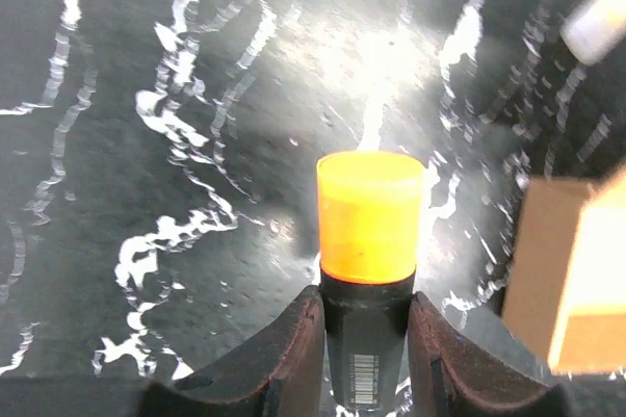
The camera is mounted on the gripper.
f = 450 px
Give me the width of the orange cap, please. A rough figure will do. Tell me briefly. Best guess: 3 centimetres.
The orange cap — real length? A rough figure will do. Answer in a sentence. I'd put the orange cap at 4 centimetres.
